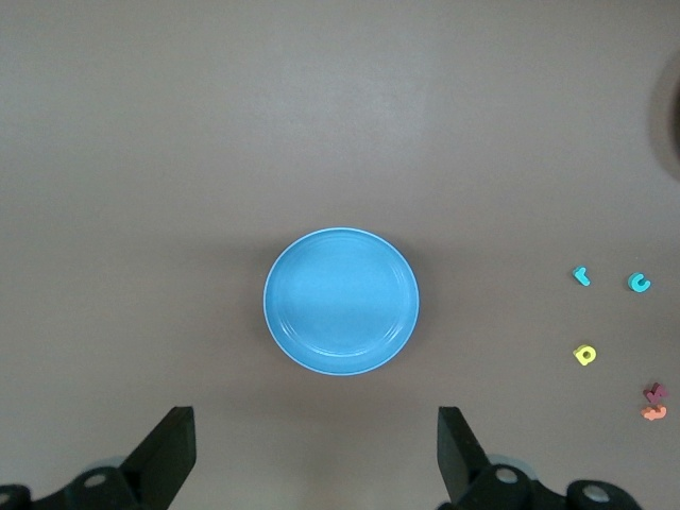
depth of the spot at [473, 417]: 586 millimeters
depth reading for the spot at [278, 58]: 482 millimeters
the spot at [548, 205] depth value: 520 millimeters
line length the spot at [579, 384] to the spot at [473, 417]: 155 millimeters
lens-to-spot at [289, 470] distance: 607 millimeters
